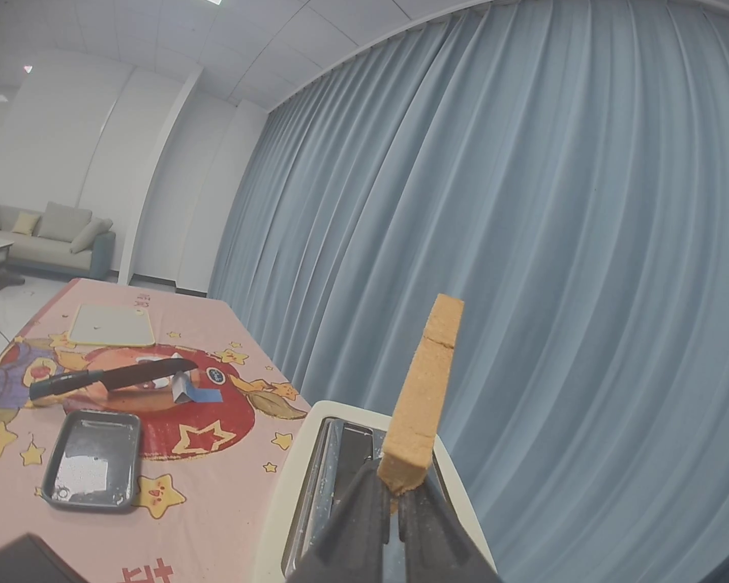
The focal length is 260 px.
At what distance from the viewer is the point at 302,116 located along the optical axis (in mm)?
2419

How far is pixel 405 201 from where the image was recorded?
1099 mm

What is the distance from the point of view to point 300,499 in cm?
11.4

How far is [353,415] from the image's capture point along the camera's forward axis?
22.2cm

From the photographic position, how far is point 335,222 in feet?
4.75

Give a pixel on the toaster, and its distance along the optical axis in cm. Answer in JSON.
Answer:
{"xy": [316, 511], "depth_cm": 10.8}

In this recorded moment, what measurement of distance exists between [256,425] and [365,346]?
30.02 inches

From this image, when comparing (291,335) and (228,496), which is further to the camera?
(291,335)

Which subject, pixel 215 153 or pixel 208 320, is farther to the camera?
pixel 215 153

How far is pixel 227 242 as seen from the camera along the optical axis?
3.23 metres

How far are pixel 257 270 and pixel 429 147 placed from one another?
168.8 cm

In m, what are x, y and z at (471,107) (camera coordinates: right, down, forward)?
(0.433, -0.813, 0.978)

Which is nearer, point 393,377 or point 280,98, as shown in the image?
point 393,377

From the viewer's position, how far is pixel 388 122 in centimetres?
137.0

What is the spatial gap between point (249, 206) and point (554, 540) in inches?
135.64

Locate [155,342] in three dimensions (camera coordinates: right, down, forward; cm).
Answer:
(-47.6, 9.8, 51.0)

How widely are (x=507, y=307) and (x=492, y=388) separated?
24.3cm

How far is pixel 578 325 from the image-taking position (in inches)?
21.33

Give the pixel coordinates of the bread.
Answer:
(420,394)
